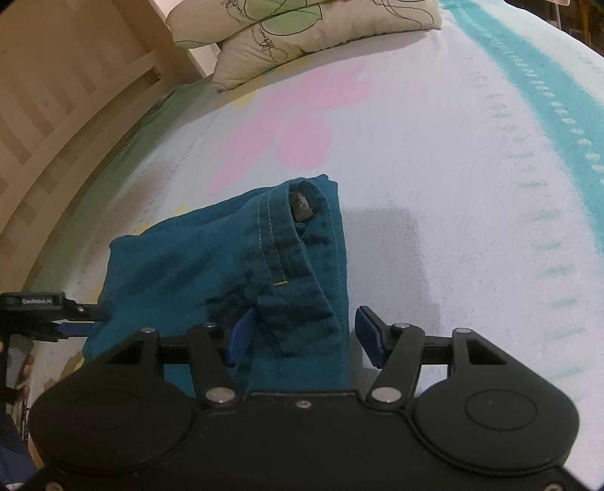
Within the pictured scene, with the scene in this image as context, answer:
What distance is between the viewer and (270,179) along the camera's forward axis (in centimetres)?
30.0

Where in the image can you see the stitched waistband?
[298,257]

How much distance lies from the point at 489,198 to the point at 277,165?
224mm

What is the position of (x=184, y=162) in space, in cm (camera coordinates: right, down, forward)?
(-21.9, -15.8, 46.3)

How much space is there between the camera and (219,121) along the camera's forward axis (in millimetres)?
505

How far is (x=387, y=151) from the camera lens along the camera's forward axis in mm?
244

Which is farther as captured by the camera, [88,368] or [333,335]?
[333,335]

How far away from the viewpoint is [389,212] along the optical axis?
0.676ft

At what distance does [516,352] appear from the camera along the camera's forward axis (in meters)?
0.115

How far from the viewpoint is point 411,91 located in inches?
11.23

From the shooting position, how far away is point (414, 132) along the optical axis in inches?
9.55

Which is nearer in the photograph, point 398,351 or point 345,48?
point 398,351

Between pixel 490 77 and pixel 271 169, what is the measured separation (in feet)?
0.983

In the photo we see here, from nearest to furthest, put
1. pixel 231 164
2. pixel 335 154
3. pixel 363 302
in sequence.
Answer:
pixel 363 302
pixel 335 154
pixel 231 164

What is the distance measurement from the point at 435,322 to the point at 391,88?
0.297 meters

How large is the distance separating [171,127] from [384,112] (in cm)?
66.6

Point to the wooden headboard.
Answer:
(56, 94)

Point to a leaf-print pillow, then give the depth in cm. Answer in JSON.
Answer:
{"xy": [302, 30], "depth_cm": 44.6}

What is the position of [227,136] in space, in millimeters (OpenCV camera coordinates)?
(-128, -188, 430)

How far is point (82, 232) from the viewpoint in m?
0.598
